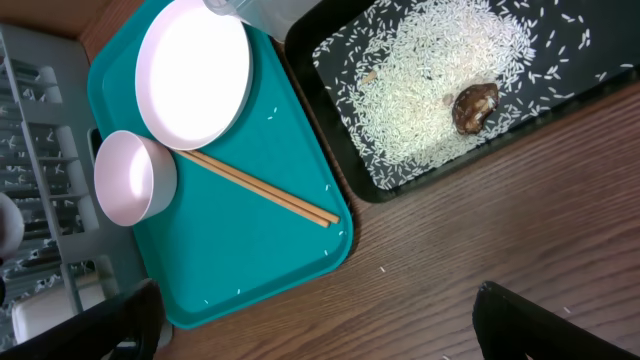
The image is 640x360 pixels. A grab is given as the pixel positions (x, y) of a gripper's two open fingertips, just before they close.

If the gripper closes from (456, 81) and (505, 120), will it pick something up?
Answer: Yes

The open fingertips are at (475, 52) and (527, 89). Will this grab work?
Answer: No

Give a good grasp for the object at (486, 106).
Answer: [[442, 102], [506, 117]]

